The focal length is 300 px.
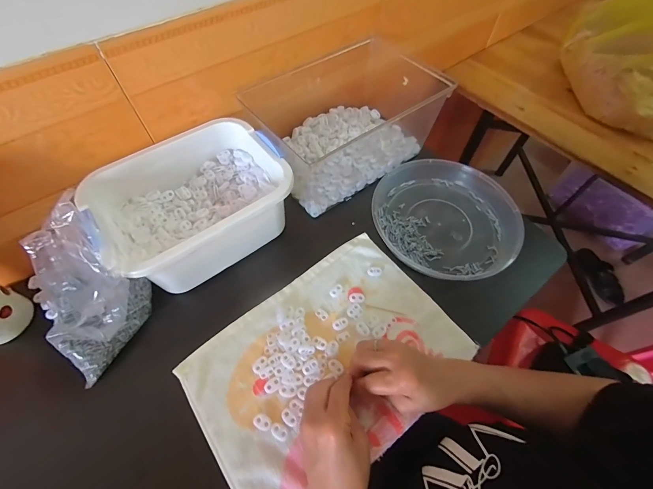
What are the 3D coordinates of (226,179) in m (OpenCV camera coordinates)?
(-0.165, -0.106, 0.498)

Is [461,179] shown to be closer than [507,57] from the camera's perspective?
Yes

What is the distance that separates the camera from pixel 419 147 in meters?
0.598

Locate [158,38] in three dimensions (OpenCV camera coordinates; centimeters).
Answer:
(-20.4, -25.1, 36.9)

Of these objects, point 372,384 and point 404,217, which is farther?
point 404,217

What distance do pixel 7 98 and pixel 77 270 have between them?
0.640 ft

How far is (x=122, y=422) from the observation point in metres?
0.437

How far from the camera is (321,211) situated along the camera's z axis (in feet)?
1.705

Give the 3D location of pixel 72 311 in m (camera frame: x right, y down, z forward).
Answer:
(-0.313, 0.083, 0.374)

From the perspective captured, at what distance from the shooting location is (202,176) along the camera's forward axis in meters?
0.499

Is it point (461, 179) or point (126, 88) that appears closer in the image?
point (126, 88)

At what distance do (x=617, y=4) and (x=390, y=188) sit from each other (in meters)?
0.770

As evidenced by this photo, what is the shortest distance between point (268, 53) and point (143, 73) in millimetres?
180

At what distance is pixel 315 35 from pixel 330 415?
1.820 feet

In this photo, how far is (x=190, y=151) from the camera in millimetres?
479

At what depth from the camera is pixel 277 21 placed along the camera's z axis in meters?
0.441

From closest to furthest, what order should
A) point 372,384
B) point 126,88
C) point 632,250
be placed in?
1. point 372,384
2. point 126,88
3. point 632,250

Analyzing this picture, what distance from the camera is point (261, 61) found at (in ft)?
1.536

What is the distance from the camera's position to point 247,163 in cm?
49.1

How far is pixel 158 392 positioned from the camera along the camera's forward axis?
1.594 ft

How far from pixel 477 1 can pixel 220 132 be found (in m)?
0.777

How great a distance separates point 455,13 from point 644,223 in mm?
1279

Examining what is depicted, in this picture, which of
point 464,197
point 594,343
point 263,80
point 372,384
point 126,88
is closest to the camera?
point 372,384
